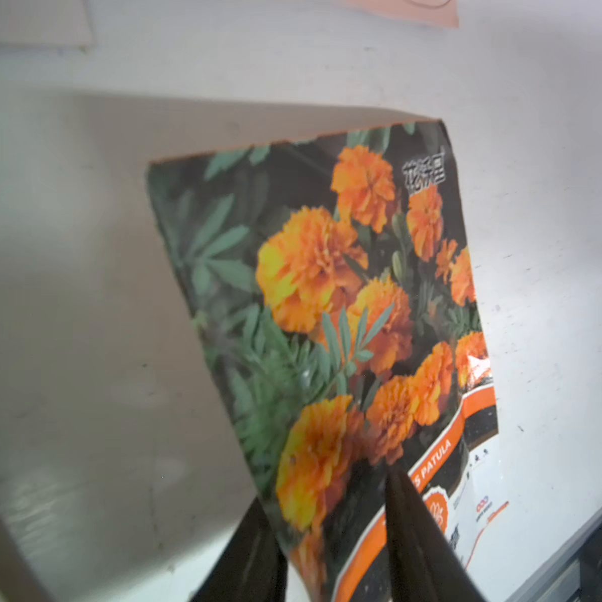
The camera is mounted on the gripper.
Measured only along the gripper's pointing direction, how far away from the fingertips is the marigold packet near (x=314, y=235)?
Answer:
The marigold packet near (x=314, y=235) lies ahead of the gripper tips, along the gripper axis, by 1.9 centimeters.
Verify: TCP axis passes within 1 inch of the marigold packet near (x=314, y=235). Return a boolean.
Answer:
false
